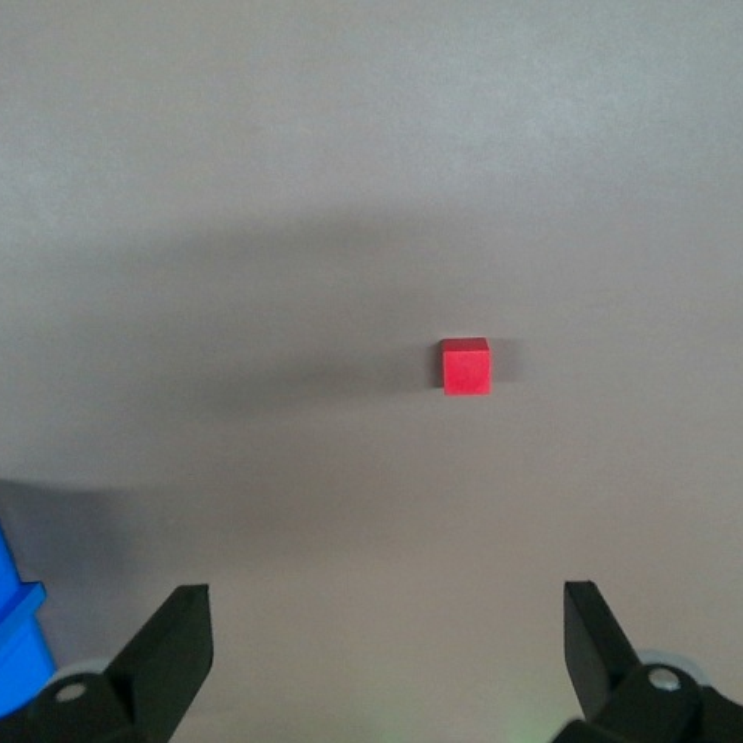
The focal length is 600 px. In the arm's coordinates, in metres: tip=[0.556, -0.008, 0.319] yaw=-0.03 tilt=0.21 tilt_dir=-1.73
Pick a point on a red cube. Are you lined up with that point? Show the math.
Red cube: at (466, 359)
Where the gripper would land: (420, 316)
Gap right in the picture ≈ 0.036 m
Gap up in the picture ≈ -0.026 m
Picture right, in the arm's axes = (cos(yaw), sin(yaw)) = (cos(-0.03), sin(-0.03)) = (1.000, -0.030)
Picture up, in the arm's axes = (-sin(yaw), cos(yaw)) = (0.030, 1.000)
Move = gap right × picture right + gap up × picture up = 0.036 × (1.000, -0.030) + (-0.026) × (0.030, 1.000) = (0.035, -0.027) m
Goal = tip + move = (0.556, -0.008) + (0.035, -0.027) = (0.591, -0.035) m
Length of the move = √(0.035² + (-0.027)²) = 0.044 m
Lined up (within 0.02 m)? 0.044 ≥ 0.02, so no
